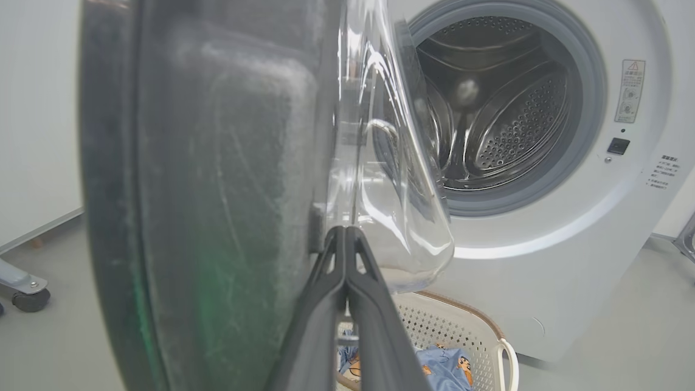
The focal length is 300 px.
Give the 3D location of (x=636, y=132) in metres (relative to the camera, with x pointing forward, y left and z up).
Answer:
(0.413, -0.401, 0.087)

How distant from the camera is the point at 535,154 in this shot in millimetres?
483

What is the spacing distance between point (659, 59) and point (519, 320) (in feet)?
1.52

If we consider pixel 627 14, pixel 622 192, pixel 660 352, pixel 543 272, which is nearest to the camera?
pixel 627 14

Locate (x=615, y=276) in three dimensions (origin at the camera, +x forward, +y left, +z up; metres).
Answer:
(0.486, -0.438, -0.133)

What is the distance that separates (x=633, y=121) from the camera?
1.343 ft

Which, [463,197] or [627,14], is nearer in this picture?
[627,14]

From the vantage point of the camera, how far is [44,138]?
0.66 meters

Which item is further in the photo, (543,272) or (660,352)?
(660,352)

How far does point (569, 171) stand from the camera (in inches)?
18.45

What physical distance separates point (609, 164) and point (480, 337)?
0.35m

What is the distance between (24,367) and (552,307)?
38.07 inches

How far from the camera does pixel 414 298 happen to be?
59.0cm

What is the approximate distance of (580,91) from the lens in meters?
0.41

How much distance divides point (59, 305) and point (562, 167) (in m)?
1.01

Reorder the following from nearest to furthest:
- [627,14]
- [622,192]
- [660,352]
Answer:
[627,14] → [622,192] → [660,352]

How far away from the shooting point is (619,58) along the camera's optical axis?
0.38m

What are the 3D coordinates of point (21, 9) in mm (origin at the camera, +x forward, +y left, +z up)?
(518, 621, 356)

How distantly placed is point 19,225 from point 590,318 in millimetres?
1258

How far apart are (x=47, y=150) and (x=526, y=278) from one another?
108.1cm

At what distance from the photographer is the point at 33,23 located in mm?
546

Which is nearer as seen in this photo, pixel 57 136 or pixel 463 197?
pixel 463 197

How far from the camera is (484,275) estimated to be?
1.827ft
